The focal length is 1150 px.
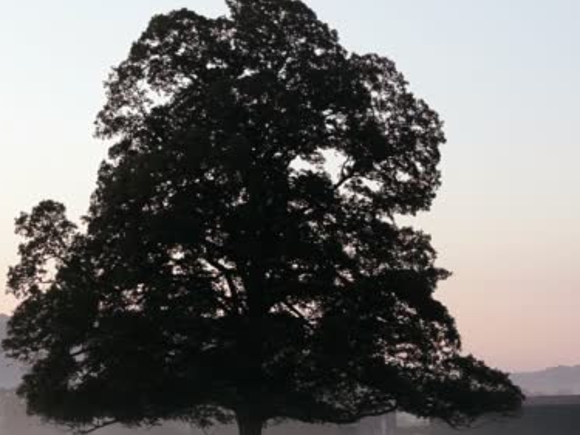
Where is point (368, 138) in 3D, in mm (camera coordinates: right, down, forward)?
(3122, -3127, 45935)

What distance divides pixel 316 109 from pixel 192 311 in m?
9.40

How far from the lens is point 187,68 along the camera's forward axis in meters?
45.9

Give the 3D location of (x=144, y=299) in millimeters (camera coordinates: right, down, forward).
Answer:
(-5449, 3073, 42970)

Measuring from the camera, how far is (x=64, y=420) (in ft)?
146

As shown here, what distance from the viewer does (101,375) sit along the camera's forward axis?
143 feet

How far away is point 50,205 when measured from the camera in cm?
4590

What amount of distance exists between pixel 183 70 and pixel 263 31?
3552 mm

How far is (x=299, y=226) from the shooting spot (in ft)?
146

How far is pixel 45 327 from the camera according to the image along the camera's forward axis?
43.9m

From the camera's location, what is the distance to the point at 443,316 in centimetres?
4565

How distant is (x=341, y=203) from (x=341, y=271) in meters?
2.70

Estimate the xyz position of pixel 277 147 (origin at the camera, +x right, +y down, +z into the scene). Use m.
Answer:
(-0.48, -2.71, 44.98)

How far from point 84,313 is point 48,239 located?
410 centimetres

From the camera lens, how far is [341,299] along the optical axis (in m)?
44.6

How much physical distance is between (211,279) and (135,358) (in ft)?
14.6

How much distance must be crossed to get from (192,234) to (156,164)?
2908 mm

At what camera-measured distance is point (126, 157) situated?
45011 mm
